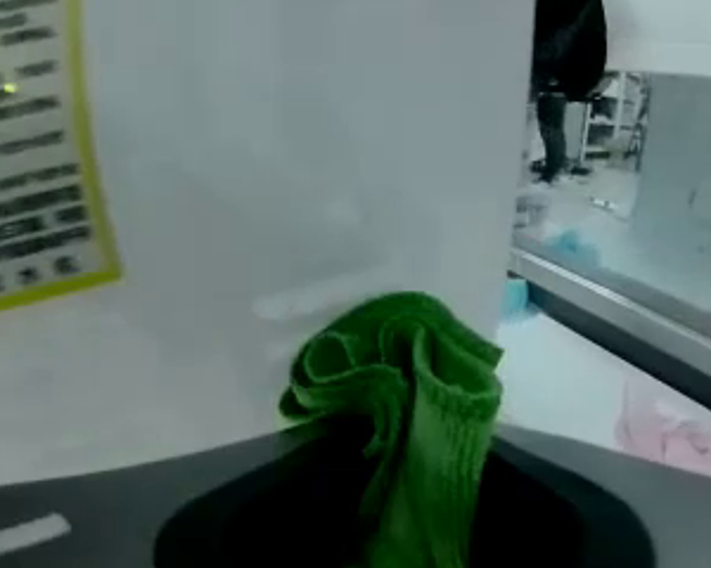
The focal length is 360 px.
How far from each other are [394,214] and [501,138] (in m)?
0.05

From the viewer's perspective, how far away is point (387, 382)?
0.330 feet

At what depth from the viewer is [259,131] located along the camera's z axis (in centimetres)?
7.3

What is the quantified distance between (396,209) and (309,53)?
0.05 metres

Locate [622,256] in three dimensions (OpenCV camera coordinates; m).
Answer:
(0.467, -0.040, 0.524)

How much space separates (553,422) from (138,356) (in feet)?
1.32

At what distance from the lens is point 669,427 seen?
29.5 cm

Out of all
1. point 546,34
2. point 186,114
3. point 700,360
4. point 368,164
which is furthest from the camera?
point 546,34

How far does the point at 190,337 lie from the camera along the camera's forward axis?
0.09m

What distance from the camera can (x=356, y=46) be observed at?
0.07m

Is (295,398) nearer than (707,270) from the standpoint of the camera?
Yes

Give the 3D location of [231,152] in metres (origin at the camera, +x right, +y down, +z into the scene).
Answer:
(-0.027, -0.027, 0.072)

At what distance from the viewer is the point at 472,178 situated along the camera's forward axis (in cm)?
10.6

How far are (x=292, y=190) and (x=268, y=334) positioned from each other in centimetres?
3.9

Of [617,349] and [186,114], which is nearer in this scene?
[186,114]

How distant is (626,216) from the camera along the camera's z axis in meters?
0.49

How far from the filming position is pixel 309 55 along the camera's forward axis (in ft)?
0.23

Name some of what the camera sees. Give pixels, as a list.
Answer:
- green cloth [406, 429]
